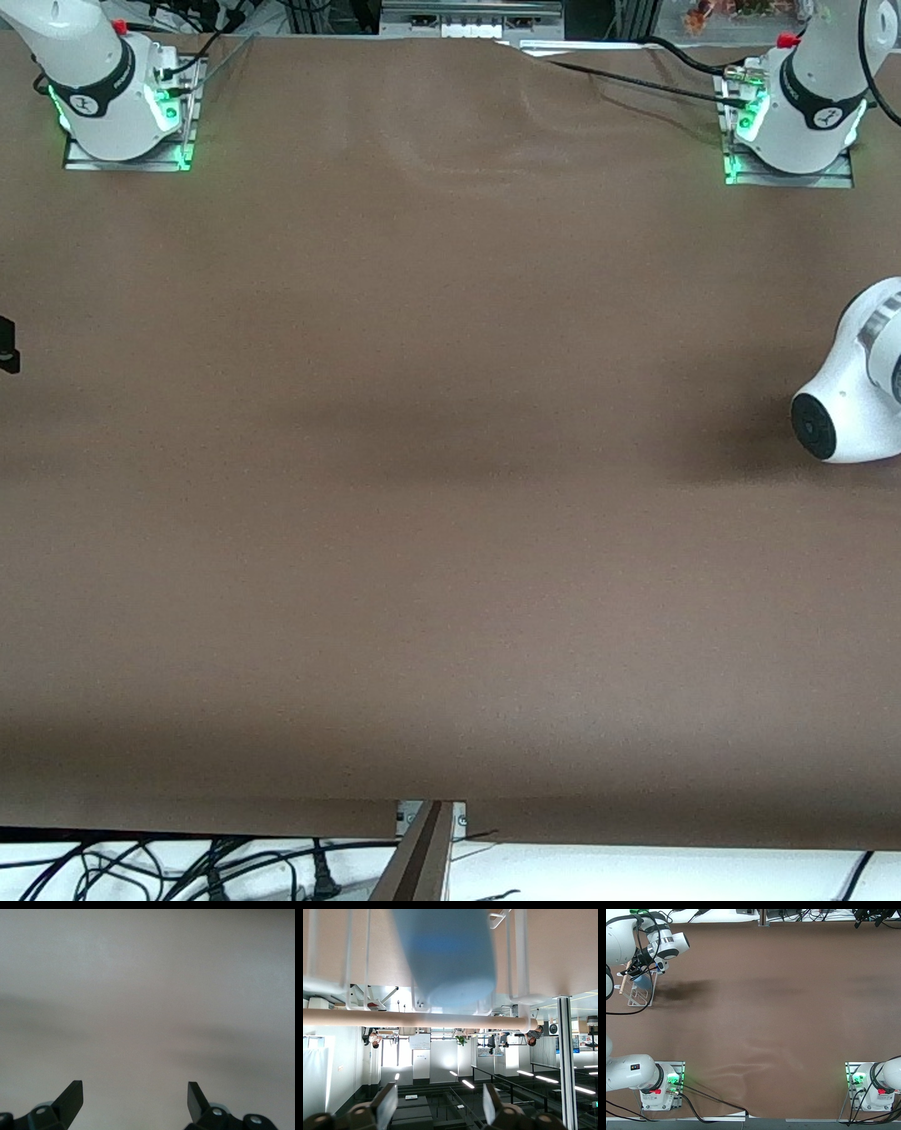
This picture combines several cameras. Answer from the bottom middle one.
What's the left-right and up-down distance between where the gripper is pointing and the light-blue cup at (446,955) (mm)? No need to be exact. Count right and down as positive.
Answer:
(7, -108)
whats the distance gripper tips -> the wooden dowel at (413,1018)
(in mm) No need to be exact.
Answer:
69
